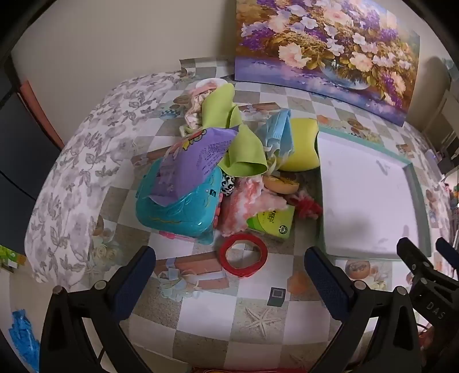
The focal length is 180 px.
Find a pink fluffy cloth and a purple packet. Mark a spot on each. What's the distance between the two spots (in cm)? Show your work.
Pink fluffy cloth: at (244, 204), depth ≈ 19.6 cm
Purple packet: at (195, 161), depth ≈ 13.3 cm
Offset across the image ≈ 5.6 cm
Depth offset = 19.6 − 13.3 = 6.3 cm
Straight-line distance = √(offset across the image² + depth offset²) = √(5.6² + 6.3²) = 8.4 cm
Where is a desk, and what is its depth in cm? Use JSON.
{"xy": [206, 313], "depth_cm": 18.1}
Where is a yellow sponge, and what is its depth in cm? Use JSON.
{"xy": [303, 146], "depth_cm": 23.1}
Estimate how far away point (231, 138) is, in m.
0.141
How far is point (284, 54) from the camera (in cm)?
32.3
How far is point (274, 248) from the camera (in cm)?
21.7
